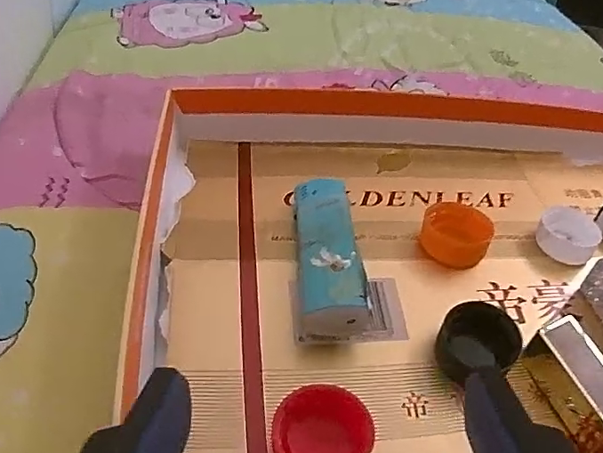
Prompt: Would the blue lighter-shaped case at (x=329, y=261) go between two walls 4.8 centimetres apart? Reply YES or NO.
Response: YES

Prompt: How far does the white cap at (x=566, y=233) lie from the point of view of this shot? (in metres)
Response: 0.230 metres

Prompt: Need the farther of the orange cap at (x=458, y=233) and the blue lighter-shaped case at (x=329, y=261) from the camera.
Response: The orange cap

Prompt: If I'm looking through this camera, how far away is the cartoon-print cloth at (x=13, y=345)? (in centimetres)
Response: 17.4 centimetres

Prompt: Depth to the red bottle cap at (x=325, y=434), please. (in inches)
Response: 6.3 inches

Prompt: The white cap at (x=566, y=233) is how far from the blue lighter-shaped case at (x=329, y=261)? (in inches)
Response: 4.4 inches

